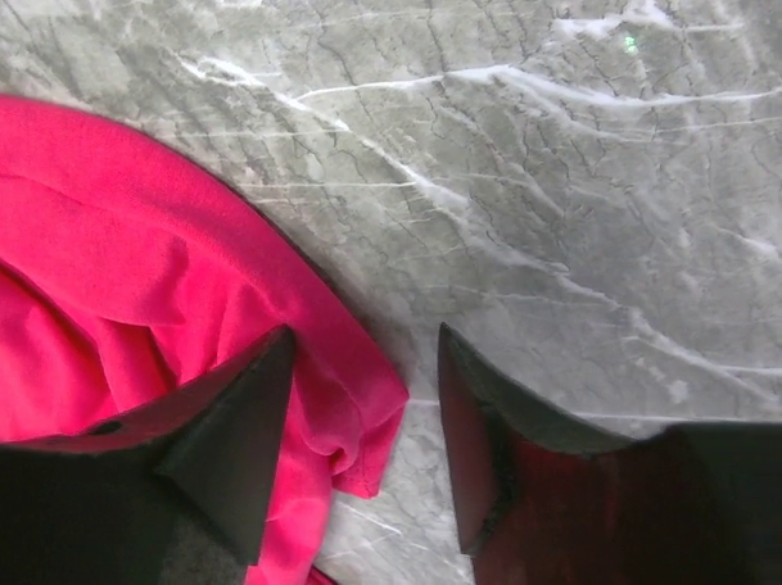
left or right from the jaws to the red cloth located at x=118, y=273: Left.
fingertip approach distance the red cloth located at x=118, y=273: 14mm.
